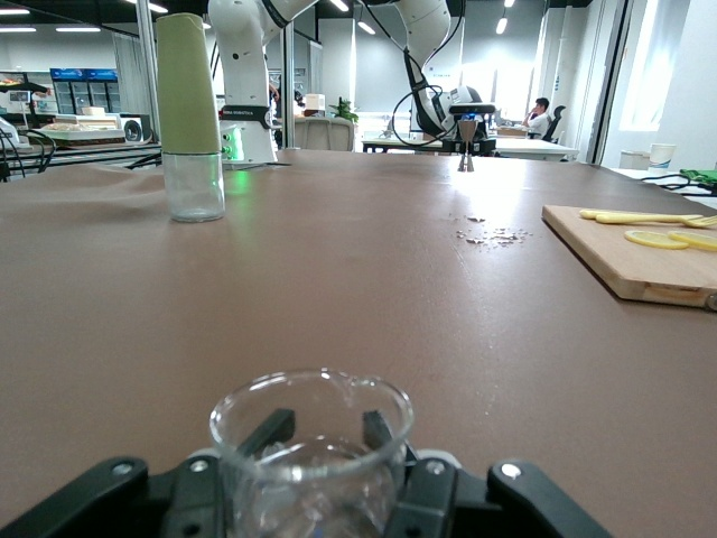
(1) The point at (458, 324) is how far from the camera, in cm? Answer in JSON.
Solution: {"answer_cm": 29.3}
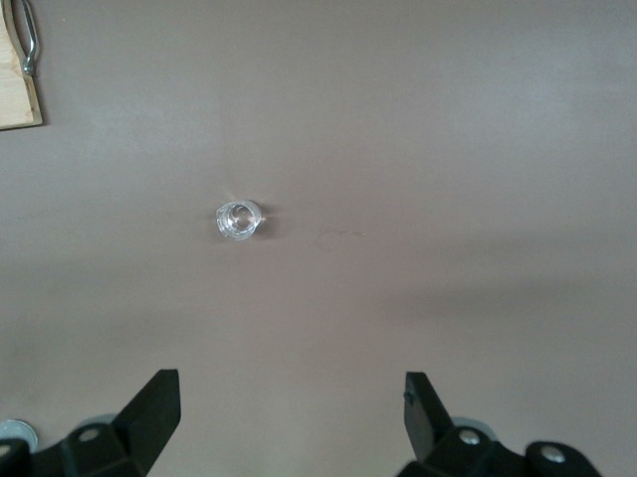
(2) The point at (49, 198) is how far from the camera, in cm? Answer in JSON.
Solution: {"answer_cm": 53.4}
